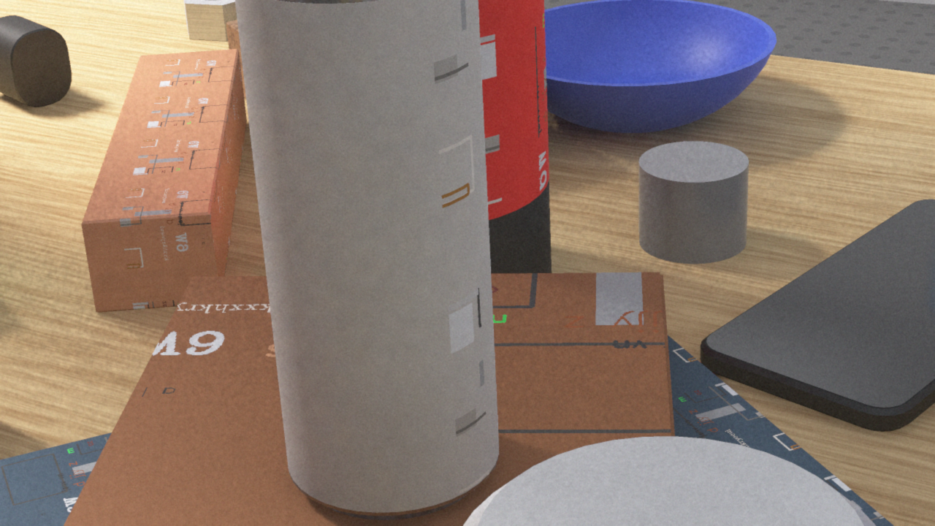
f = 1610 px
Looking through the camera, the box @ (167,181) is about 60 centimeters away.
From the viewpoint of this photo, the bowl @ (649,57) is 78 centimeters away.
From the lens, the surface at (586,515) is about 24 centimeters away.
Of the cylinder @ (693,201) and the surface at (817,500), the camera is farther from the cylinder @ (693,201).
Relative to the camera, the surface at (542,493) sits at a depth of 25 centimeters.
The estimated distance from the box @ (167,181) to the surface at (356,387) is 26 centimeters.
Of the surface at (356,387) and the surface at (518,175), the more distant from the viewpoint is the surface at (518,175).
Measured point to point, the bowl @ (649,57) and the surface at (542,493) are 55 centimeters apart.
